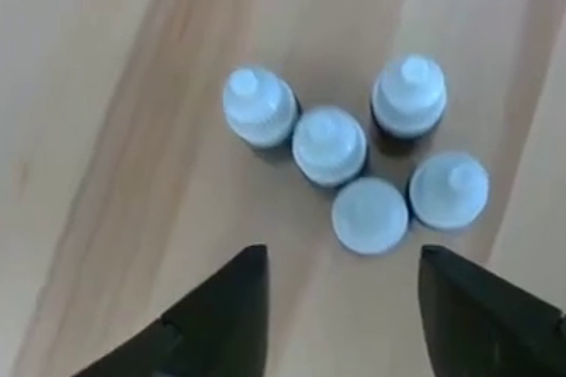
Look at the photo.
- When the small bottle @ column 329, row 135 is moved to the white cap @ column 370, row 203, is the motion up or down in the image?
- Down
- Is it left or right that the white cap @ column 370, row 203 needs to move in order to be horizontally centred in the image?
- Left
